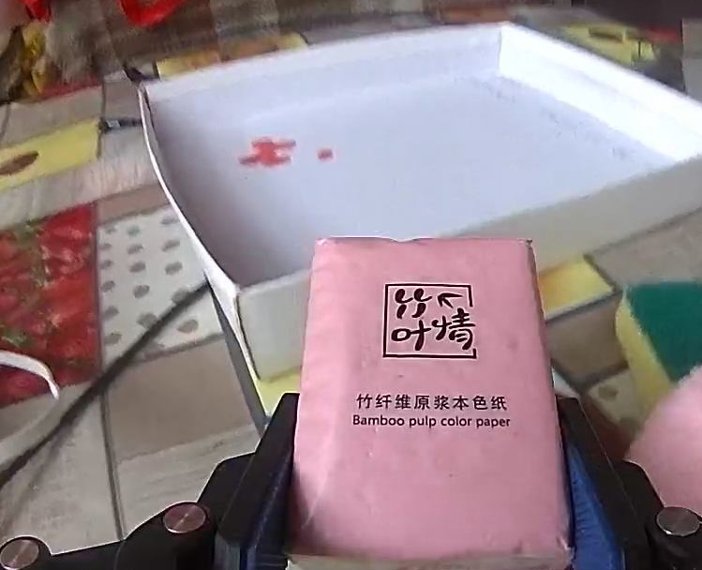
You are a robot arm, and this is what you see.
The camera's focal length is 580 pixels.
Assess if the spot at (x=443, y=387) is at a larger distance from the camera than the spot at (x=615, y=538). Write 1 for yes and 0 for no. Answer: 1
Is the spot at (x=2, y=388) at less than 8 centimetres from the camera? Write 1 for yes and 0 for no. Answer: 0
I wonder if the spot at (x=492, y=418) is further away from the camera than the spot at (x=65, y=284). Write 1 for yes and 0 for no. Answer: 0
